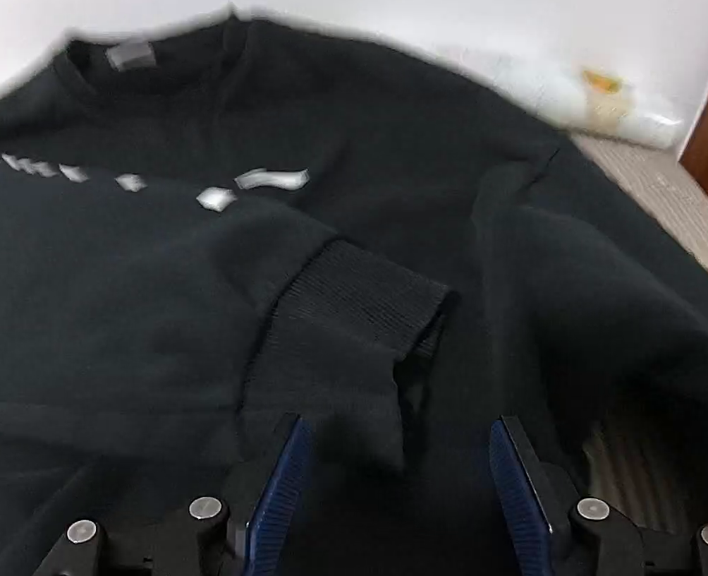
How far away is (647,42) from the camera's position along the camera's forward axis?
336 mm

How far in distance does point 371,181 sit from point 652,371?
0.182 m

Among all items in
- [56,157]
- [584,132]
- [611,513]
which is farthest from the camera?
[584,132]

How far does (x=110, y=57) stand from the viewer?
12.47 inches

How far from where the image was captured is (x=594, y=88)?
356 millimetres

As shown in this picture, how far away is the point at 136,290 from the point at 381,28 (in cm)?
31.1

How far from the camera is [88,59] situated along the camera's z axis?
0.311m

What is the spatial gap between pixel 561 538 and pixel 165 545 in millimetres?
69

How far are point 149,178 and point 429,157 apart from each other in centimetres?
18.4

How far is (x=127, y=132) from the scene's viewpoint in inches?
12.70

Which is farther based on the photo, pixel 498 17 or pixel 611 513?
pixel 498 17

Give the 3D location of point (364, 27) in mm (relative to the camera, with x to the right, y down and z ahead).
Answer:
(4, -237, 351)

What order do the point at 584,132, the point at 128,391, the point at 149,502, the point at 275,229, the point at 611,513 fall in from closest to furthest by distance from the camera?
the point at 611,513 < the point at 149,502 < the point at 128,391 < the point at 275,229 < the point at 584,132

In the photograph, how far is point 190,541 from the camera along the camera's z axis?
0.205 ft

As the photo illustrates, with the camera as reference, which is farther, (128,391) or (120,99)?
(120,99)

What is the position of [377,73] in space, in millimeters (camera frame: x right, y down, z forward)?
(16, -172, 325)

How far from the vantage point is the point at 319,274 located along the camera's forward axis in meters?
0.193

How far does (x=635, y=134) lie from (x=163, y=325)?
438 millimetres

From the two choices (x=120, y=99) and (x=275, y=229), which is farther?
(x=120, y=99)

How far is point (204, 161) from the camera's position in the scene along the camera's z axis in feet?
0.927

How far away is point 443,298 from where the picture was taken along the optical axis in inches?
7.37

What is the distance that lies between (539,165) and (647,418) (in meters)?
0.175

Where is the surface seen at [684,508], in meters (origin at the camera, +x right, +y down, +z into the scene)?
(0.141, 0.095, 0.132)
